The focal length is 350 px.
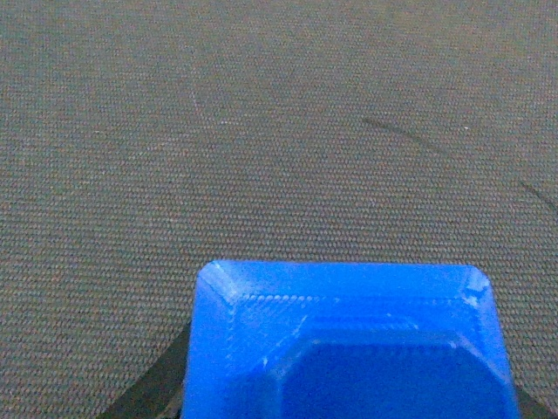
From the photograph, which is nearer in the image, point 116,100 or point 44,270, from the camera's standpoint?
point 44,270

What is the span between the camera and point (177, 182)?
5.62 inches

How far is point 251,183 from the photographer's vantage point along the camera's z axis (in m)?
0.14

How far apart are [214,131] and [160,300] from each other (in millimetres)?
76

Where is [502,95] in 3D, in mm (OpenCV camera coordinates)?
(105, -60, 172)

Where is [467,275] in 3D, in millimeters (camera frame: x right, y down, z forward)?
(34, 11, 67)

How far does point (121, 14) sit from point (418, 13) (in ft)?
0.54

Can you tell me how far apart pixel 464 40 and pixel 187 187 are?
6.54 inches

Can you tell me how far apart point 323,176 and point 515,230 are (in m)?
0.08

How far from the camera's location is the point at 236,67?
17.3cm

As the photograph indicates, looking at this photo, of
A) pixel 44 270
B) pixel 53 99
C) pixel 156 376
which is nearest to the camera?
pixel 156 376

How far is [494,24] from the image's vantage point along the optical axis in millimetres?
198

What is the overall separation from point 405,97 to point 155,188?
0.12 m

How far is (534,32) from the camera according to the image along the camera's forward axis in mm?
197

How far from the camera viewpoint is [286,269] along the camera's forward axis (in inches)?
2.62

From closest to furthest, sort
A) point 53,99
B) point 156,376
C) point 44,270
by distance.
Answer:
point 156,376
point 44,270
point 53,99

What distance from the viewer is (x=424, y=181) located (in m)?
0.15

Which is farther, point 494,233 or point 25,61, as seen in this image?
point 25,61

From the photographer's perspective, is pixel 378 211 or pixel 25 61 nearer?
pixel 378 211

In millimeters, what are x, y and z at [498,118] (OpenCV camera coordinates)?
(99, -47, 165)

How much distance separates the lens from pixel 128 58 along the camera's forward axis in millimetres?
174

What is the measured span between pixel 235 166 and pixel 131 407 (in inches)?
3.93

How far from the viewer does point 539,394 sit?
0.12 meters
